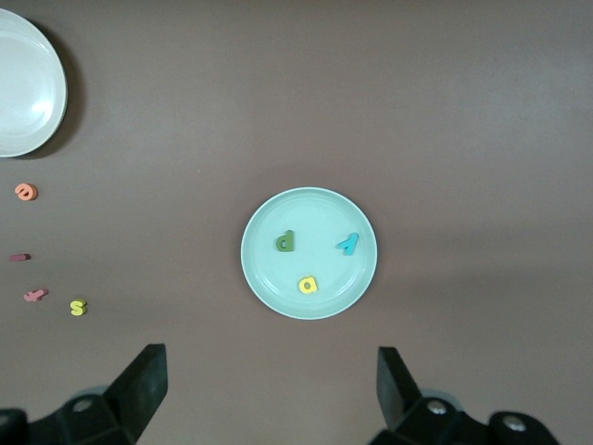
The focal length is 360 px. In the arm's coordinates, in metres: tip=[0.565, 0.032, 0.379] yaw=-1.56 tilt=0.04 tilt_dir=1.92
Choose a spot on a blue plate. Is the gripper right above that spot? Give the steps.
Blue plate: at (309, 240)
Where the gripper would land: (298, 231)
Error right in the picture ~ 0.017 m
Error up in the picture ~ -0.015 m
Picture right, in the arm's axes = (cos(yaw), sin(yaw)) = (cos(-1.56), sin(-1.56)) = (0.011, -1.000)
Picture up, in the arm's axes = (-sin(yaw), cos(yaw)) = (1.000, 0.011)
Move = error right * picture right + error up * picture up = 0.017 * (0.011, -1.000) + (-0.015) * (1.000, 0.011) = (-0.015, -0.017) m
Target = tip + move = (0.565, 0.032) + (-0.015, -0.017) = (0.550, 0.015) m
Length of the move = sqrt((-0.015)**2 + (-0.017)**2) = 0.023 m
Lined up (within 0.02 m)? 0.023 >= 0.02, so no
